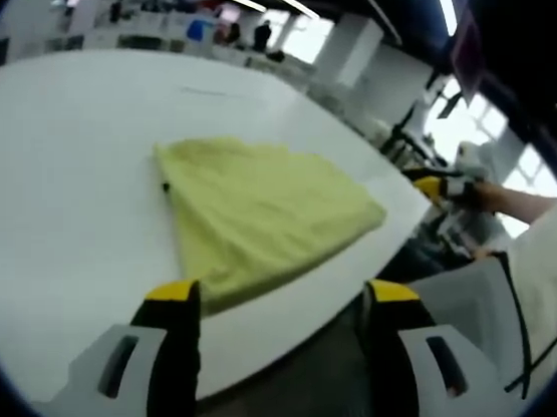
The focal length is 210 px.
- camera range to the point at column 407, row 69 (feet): 11.7
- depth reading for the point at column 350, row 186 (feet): 1.3
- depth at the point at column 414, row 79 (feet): 11.6
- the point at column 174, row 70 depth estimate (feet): 1.8
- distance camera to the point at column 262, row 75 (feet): 3.4
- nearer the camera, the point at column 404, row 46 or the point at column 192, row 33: point at column 192, row 33
